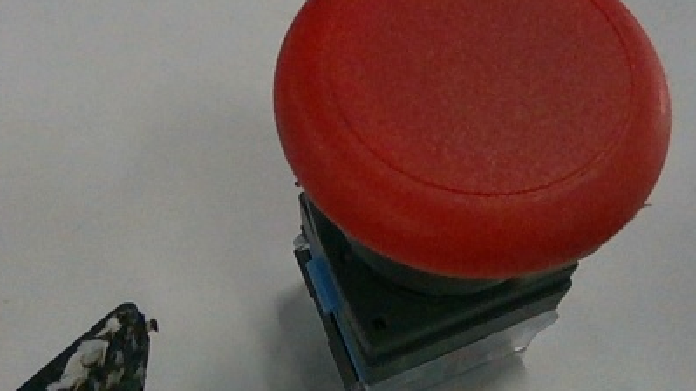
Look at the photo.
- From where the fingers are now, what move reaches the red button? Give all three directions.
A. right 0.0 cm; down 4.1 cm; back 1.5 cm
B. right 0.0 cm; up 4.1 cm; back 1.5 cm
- B
